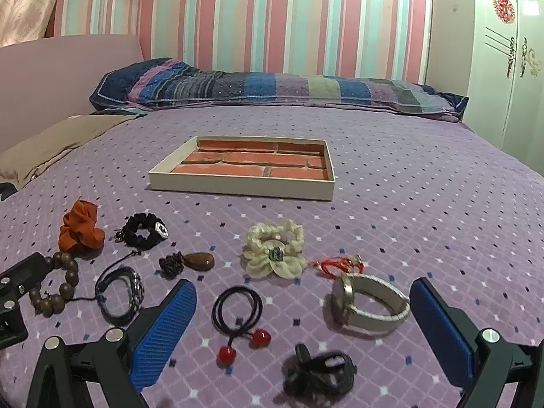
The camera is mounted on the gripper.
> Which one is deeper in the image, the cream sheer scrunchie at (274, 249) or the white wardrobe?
It would be the white wardrobe.
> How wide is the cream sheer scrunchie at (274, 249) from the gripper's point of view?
It's about 2.7 inches across.
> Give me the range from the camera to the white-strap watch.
Roughly 8.8 inches from the viewpoint.
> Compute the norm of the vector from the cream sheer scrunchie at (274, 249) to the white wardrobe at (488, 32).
I'd say 71.1 inches.
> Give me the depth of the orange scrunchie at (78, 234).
It's about 9.6 inches away.
